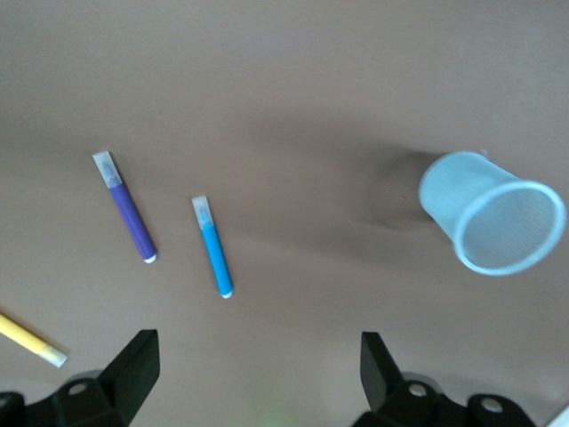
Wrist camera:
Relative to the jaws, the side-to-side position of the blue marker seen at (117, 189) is 16.4 centimeters to the left.
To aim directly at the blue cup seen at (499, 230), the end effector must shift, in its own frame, up.
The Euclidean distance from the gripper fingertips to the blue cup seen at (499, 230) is 29.4 centimeters.
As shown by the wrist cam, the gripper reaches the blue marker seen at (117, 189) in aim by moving up.
